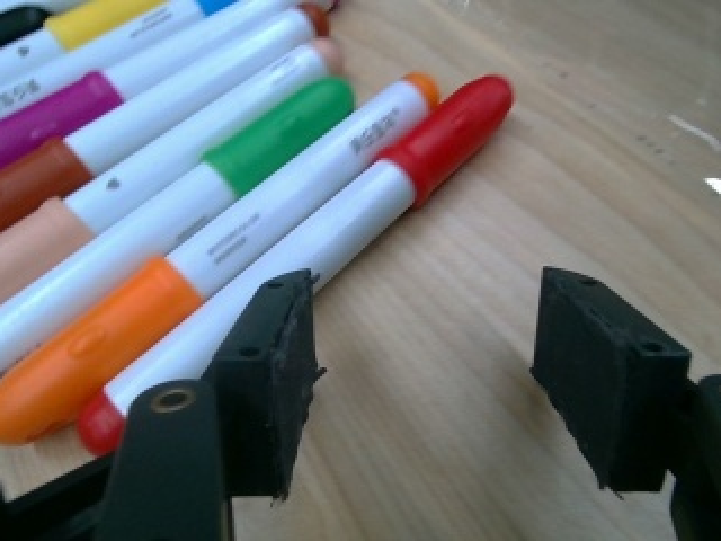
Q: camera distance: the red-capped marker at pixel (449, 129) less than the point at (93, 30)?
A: yep
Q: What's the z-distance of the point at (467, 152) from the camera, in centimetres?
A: 13.5 centimetres
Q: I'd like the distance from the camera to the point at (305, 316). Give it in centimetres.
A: 8.4 centimetres
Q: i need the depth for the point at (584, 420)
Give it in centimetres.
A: 7.3 centimetres
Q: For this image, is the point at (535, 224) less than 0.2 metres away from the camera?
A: yep
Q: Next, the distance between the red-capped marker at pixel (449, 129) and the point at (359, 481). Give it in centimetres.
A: 9.1 centimetres
